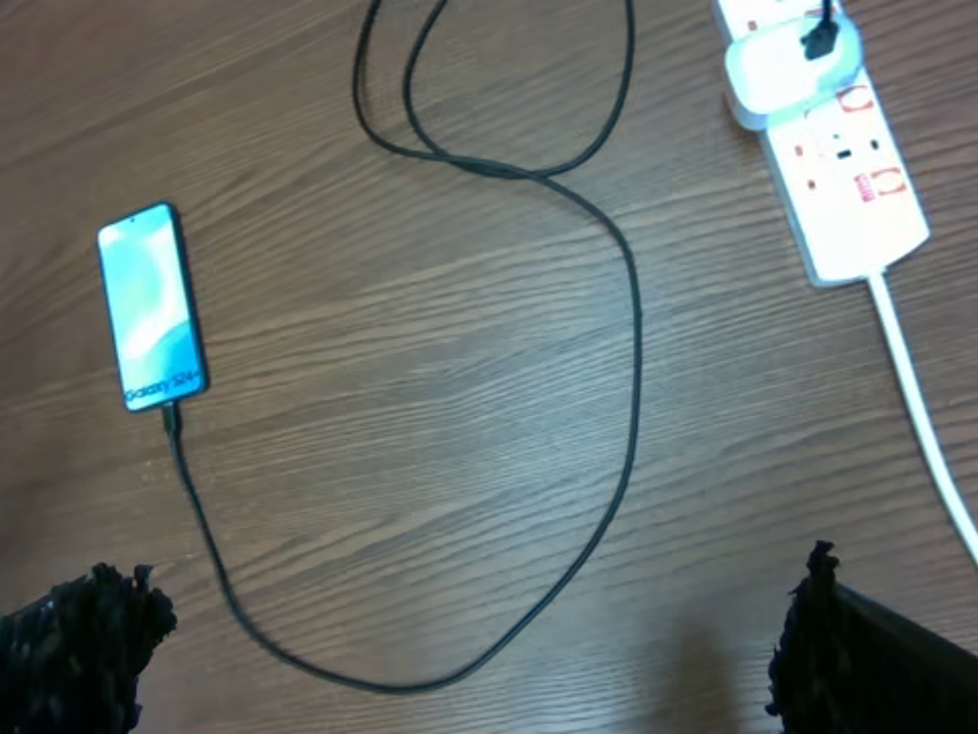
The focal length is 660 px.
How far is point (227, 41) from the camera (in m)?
0.54
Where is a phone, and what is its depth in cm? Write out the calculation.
Location: (139, 241)
Edges: (134, 213), (168, 400)
Size in pixels = sqrt((168 - 134)^2 + (400 - 213)^2) = 190 px
True size ≈ 15.6 cm
Distance = focal length * true size / size in pixels = 660 * 15.6 / 190 = 54.2 cm
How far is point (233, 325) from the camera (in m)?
0.51
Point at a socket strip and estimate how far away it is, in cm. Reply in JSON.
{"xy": [840, 174], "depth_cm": 38.5}
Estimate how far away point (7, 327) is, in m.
0.57
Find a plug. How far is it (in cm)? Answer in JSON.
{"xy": [795, 62], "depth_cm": 36.8}
